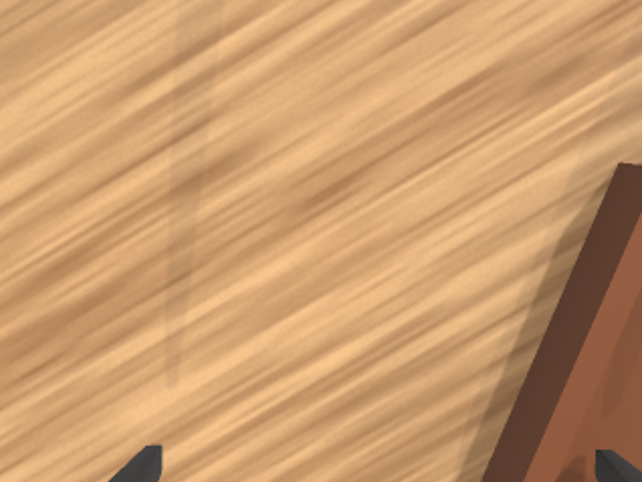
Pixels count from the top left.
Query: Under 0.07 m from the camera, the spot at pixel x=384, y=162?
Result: no
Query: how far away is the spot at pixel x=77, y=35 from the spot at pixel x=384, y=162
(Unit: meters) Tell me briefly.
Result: Somewhere around 0.061 m.
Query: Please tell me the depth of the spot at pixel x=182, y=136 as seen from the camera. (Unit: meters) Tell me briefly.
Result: I'd estimate 0.148 m.
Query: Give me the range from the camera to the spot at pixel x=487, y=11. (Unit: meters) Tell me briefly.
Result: 0.145 m.
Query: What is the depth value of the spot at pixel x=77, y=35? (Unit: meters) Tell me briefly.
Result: 0.146 m from the camera.
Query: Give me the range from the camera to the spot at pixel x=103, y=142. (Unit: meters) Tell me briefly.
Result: Approximately 0.148 m.
